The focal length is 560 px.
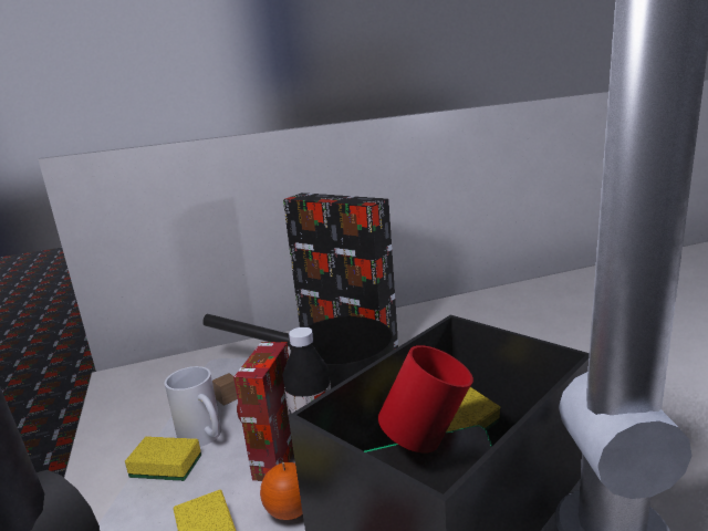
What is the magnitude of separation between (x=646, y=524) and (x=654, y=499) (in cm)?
11.9

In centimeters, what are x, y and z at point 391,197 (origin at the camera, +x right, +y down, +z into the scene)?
(8.3, -15.3, 126.0)

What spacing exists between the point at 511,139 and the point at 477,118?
0.348 ft

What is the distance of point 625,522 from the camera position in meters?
0.550

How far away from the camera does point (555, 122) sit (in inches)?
52.39

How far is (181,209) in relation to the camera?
1.130 meters

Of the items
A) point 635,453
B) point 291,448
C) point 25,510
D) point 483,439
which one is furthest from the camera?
point 291,448

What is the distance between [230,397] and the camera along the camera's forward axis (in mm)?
934

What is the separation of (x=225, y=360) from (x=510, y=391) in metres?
0.565

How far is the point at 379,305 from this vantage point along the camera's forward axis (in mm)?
972

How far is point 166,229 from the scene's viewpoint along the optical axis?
3.714 ft

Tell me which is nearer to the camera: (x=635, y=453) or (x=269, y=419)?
(x=635, y=453)

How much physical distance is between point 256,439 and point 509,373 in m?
0.344

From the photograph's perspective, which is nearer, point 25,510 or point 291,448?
point 25,510

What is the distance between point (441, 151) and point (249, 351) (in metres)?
0.610

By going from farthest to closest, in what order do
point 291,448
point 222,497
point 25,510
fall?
1. point 291,448
2. point 222,497
3. point 25,510

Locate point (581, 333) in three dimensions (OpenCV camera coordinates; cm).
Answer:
(43.2, 12.9, 106.3)

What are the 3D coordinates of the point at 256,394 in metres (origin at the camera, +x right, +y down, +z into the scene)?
(-0.123, 0.161, 0.700)

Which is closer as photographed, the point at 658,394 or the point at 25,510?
the point at 25,510

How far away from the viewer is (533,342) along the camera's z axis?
2.305 ft

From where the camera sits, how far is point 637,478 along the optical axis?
0.515m

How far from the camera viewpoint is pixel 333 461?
0.559m

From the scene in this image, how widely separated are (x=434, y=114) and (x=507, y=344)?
664 mm
